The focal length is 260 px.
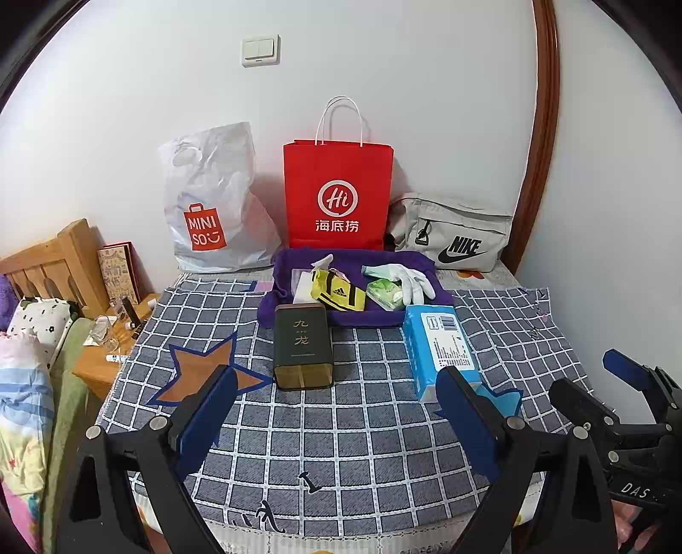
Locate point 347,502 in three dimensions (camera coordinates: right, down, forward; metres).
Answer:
(0.012, 0.237, 0.233)

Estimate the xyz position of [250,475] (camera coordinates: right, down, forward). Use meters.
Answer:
(-0.104, 0.215, 0.249)

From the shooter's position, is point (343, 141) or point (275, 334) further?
point (343, 141)

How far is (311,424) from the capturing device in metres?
0.315

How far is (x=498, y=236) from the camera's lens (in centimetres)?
58.9

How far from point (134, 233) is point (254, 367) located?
661 millimetres

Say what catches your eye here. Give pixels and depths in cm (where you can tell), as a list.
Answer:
- green tissue pack (385,294): 48.9 cm
- white Miniso bag (213,205): 43.3 cm
- brown star (200,375)
- red paper bag (339,196): 53.2 cm
- grey Nike bag (455,235): 57.6 cm
- dark tin (302,345): 34.3 cm

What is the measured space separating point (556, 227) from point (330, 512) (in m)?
0.862

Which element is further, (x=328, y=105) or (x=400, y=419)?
(x=328, y=105)

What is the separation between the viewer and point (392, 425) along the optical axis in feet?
1.042

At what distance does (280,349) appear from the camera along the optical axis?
33.7 centimetres

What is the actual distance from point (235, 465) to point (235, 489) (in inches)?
1.29

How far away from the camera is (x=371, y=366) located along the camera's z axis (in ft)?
1.294

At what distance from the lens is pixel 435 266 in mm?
624

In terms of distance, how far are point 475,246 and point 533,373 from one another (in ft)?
1.134

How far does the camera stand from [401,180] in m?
0.631

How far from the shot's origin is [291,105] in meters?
0.491

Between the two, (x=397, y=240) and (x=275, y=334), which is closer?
(x=275, y=334)
